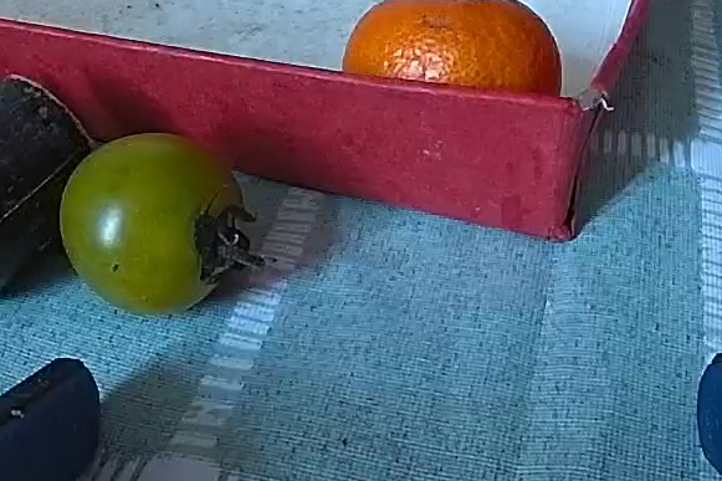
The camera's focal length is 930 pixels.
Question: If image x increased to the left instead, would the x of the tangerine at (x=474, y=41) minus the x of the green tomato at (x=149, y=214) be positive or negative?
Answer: Negative.

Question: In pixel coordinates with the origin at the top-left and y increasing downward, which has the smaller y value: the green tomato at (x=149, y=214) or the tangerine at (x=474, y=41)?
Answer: The tangerine.

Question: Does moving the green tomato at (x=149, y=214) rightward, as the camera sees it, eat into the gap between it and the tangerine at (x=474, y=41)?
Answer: Yes.

